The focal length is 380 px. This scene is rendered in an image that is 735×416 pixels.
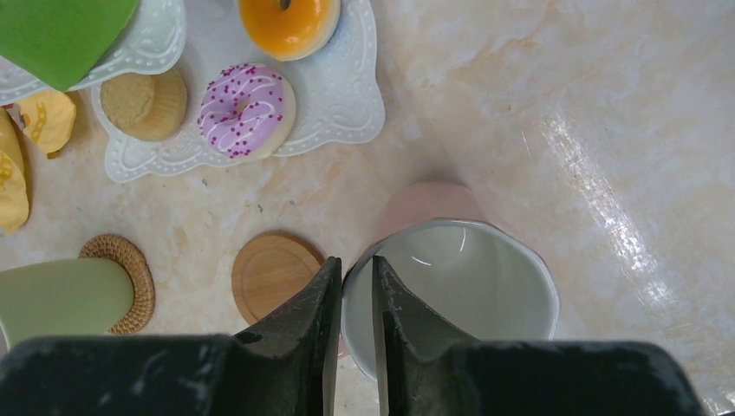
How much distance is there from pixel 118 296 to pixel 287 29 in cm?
27.0

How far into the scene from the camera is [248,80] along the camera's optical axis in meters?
0.243

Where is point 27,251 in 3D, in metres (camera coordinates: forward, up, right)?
(0.397, -0.044, -0.365)

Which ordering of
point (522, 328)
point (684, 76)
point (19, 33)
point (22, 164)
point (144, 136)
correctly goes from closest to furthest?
point (19, 33) → point (522, 328) → point (684, 76) → point (144, 136) → point (22, 164)

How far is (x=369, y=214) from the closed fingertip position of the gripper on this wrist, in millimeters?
122

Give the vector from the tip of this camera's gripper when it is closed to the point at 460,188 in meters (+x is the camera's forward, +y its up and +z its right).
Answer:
(0.090, 0.035, 0.063)

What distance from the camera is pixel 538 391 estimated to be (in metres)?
0.032

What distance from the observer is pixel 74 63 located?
0.134 m

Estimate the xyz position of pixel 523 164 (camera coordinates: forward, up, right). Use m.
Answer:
(0.234, 0.029, 0.097)

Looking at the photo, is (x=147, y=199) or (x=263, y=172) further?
(x=147, y=199)

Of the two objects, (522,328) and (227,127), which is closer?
(522,328)

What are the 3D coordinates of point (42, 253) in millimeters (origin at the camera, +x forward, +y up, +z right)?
(390, -45, -343)

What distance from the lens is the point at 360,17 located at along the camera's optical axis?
0.236m

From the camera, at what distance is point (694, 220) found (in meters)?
0.209

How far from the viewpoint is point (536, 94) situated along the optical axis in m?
0.226

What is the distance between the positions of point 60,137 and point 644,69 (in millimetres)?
446

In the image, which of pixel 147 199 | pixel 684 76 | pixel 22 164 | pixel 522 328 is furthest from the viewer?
pixel 22 164

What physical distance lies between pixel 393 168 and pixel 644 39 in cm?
16.0

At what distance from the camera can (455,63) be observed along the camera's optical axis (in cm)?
23.8

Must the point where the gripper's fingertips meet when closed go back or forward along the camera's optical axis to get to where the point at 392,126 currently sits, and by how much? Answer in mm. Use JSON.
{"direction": "forward", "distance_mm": 107}

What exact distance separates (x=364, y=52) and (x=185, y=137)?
164 mm

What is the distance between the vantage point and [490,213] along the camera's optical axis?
244 millimetres

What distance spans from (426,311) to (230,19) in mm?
276

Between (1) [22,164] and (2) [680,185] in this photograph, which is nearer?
(2) [680,185]

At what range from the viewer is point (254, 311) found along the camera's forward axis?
0.306m

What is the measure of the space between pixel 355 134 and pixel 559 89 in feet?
0.414

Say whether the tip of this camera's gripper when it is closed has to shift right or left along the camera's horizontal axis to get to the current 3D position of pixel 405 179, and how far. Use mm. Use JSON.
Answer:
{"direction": "right", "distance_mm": 30}
